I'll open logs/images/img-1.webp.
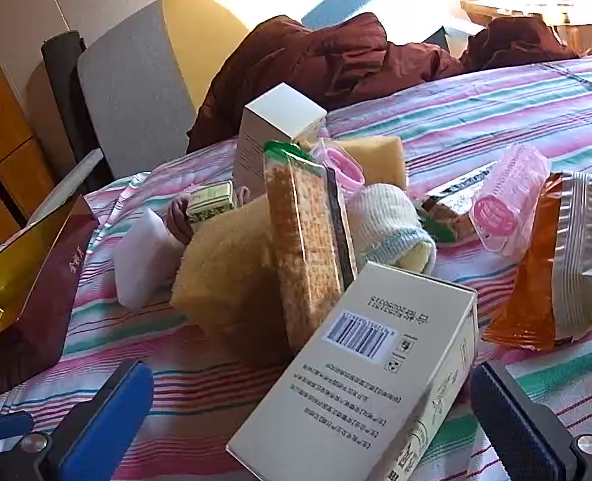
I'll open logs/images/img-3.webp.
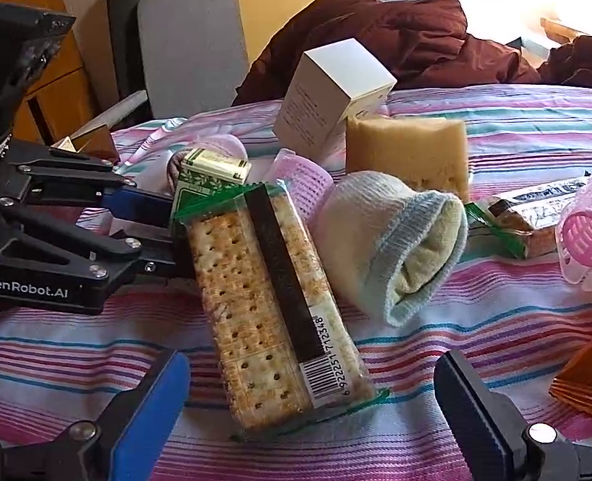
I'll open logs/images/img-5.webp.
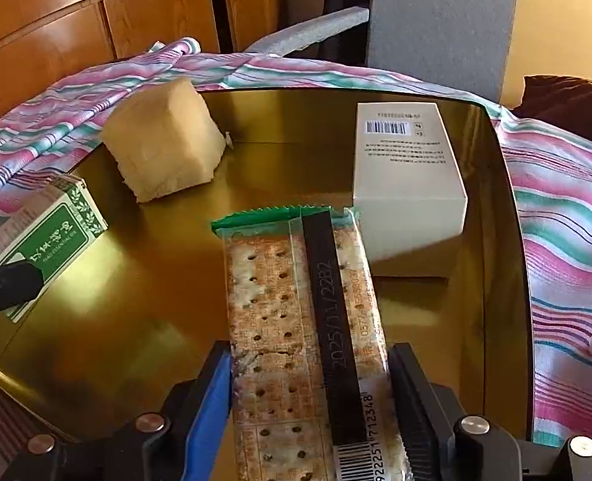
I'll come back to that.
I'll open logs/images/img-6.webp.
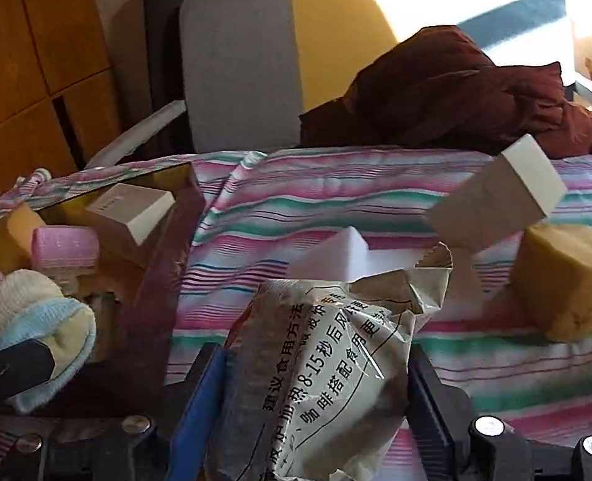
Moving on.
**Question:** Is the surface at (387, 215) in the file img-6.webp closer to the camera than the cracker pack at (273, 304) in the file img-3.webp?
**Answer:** no

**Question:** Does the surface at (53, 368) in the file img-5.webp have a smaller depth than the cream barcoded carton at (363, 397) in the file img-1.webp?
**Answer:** no

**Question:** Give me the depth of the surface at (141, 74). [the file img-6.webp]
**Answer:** roughly 1.370 m

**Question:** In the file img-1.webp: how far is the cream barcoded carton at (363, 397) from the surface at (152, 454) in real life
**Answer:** roughly 0.139 m

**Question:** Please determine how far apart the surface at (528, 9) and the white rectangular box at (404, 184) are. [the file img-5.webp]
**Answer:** roughly 0.826 m

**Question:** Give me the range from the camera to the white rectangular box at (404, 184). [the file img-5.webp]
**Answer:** roughly 0.160 m

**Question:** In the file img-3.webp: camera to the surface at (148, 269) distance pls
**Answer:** roughly 0.156 m

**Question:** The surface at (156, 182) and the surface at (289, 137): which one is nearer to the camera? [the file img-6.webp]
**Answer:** the surface at (156, 182)

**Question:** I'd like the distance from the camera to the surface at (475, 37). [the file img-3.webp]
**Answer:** roughly 0.433 m

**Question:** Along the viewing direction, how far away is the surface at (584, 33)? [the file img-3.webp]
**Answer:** roughly 0.707 m

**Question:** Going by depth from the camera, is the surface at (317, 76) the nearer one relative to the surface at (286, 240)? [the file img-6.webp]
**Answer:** no

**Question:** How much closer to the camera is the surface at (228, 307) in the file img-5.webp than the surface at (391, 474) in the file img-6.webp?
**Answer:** 0.038 m

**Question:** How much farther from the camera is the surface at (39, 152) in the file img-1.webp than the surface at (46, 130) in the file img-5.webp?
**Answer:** 0.957 m

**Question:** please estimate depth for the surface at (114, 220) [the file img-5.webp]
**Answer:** roughly 0.266 m

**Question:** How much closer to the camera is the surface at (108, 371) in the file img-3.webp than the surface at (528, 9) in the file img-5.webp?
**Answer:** 0.453 m

